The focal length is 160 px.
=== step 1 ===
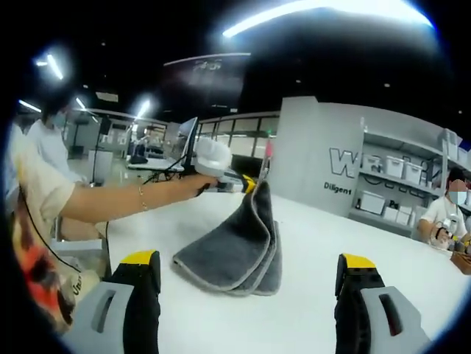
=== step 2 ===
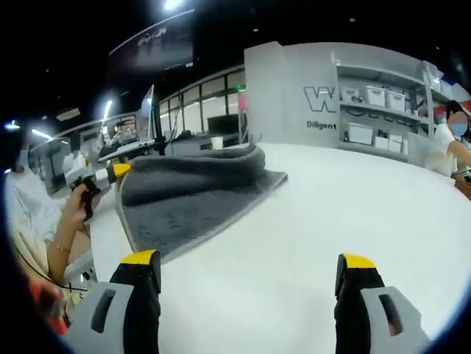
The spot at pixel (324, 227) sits 0.2 meters from the camera.
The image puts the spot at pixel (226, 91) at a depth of 3.5 meters.
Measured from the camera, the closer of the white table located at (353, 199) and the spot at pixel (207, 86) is the white table located at (353, 199).
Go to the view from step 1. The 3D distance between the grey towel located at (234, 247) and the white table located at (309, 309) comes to 0.2 meters.
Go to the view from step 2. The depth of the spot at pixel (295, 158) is 0.6 meters.
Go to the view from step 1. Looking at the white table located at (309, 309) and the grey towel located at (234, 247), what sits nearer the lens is the white table.
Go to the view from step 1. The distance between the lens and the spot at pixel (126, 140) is 4.6 meters.
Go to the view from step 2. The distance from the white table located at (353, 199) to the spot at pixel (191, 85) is 5.1 meters.
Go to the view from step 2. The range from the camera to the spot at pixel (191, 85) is 3.9 meters.
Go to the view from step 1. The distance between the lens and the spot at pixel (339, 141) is 2.3 meters.
